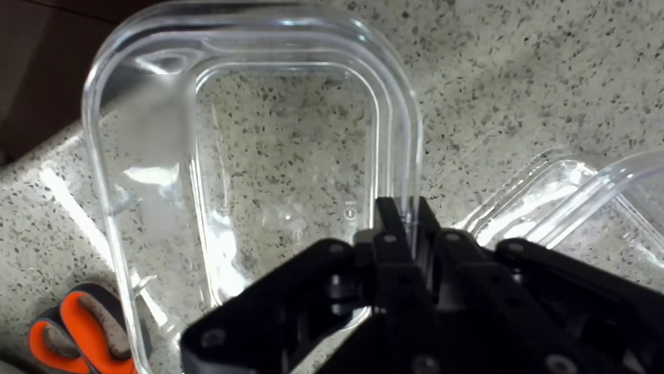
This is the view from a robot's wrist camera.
The z-distance from the camera to point column 634, row 56 is 217 millimeters.
Compared with point column 193, row 354, point column 437, row 256 is farther from the lens by 51 millimeters.
Point column 165, row 297 appears at a camera distance of 264 millimeters.
A straight line from point column 437, row 256 to point column 165, row 297 would be 210 millimeters long.
The estimated depth of point column 476, row 49 from the camera is 219 millimeters.
The estimated distance from point column 193, row 354 to point column 634, row 56 is 267 millimeters.
From the viewpoint of this photo, point column 130, row 234 is 253 millimeters away.
Point column 616, row 160 has a depth from the camera of 233 millimeters.
